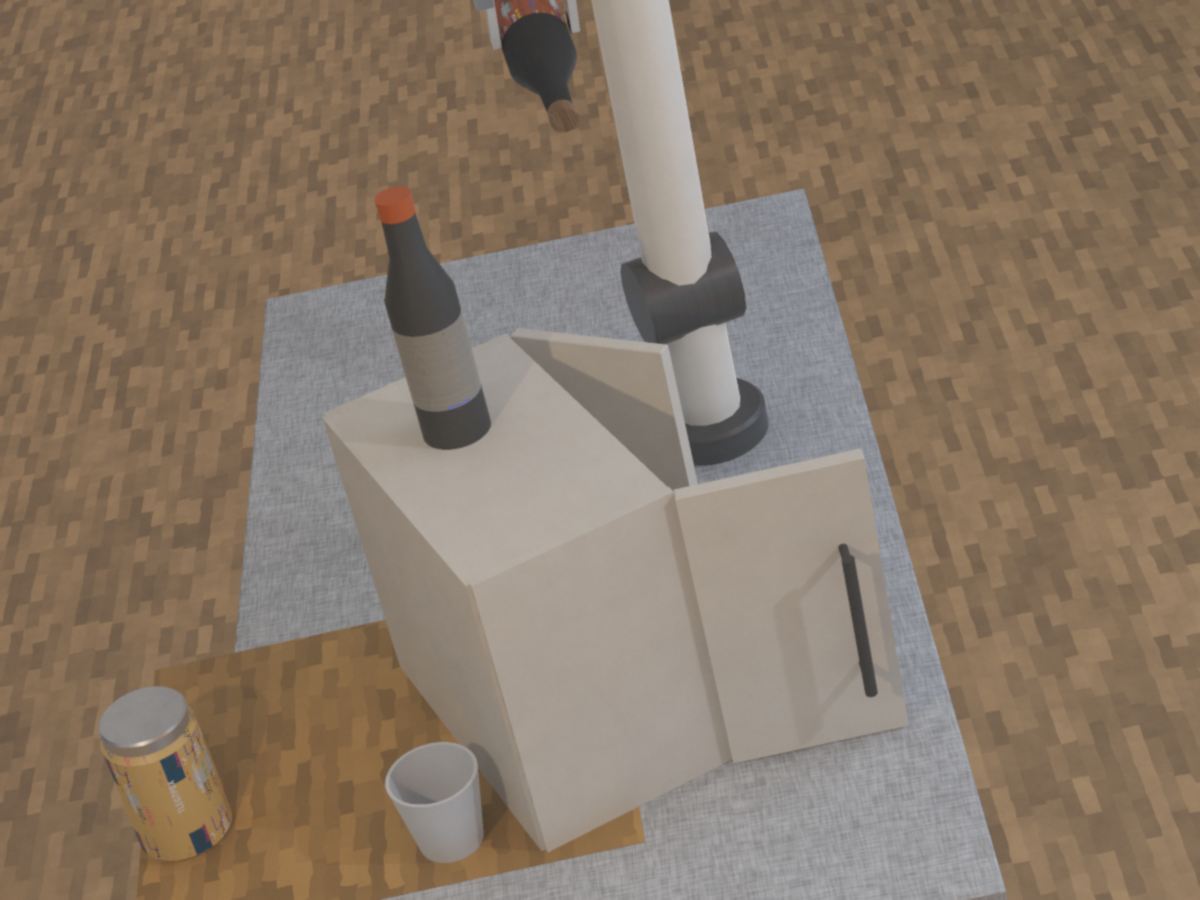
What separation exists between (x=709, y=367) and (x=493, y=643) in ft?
1.939

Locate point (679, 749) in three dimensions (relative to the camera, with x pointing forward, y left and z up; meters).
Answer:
(2.114, -0.068, -0.255)

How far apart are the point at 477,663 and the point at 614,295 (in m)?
0.889

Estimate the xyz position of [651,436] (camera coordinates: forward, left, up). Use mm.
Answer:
(2227, -46, 12)

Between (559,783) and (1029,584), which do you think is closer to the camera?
(559,783)

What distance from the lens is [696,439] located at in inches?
98.38

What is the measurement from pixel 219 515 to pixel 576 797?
2.215 m

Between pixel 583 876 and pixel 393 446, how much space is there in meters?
0.397

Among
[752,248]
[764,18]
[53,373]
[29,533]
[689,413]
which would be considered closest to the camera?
[689,413]

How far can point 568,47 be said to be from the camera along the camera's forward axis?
266.6cm

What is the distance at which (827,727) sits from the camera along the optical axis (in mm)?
2126

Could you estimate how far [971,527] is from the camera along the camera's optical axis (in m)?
3.771

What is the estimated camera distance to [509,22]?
2691 mm

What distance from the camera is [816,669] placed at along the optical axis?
6.857 ft

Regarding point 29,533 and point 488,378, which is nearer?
point 488,378

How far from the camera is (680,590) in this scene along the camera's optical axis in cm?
203.6

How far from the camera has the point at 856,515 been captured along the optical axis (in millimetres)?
2006
